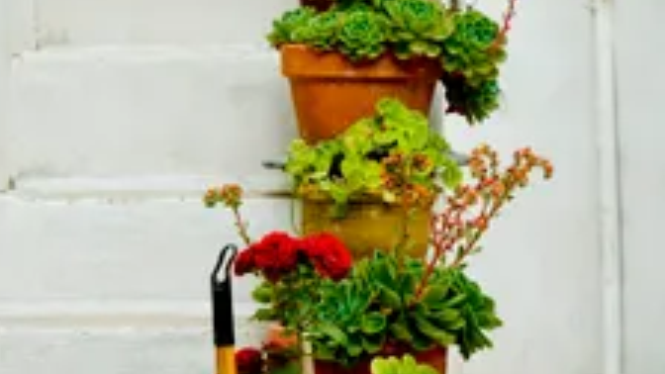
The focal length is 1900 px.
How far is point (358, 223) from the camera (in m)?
3.846
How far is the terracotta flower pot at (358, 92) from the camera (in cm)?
397.9
